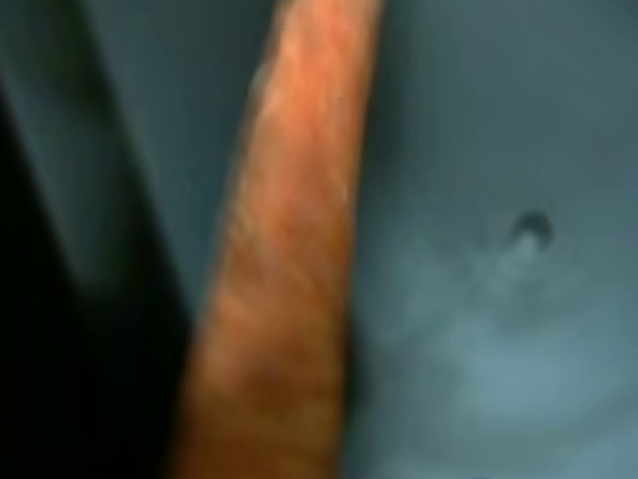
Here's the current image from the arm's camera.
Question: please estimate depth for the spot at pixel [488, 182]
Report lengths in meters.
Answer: Seen from the camera, the spot at pixel [488, 182] lies at a depth of 0.126m.

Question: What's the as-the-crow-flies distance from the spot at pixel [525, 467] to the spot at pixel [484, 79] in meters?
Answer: The real-world distance between the spot at pixel [525, 467] and the spot at pixel [484, 79] is approximately 0.074m.

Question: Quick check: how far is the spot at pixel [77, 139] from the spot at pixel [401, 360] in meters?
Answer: The 3D distance between the spot at pixel [77, 139] and the spot at pixel [401, 360] comes to 0.072m.

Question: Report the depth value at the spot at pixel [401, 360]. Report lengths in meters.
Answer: Looking through the camera, the spot at pixel [401, 360] is about 0.128m away.

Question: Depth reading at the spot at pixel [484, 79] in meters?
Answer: The scene depth at the spot at pixel [484, 79] is 0.124m.

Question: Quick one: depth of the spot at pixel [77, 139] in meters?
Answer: From the lens, the spot at pixel [77, 139] is about 0.118m away.

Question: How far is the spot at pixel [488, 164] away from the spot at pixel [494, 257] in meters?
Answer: The spot at pixel [494, 257] lies at a distance from the spot at pixel [488, 164] of about 0.017m.

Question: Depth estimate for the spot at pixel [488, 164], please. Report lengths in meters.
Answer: The spot at pixel [488, 164] appears at a camera distance of 0.126m.

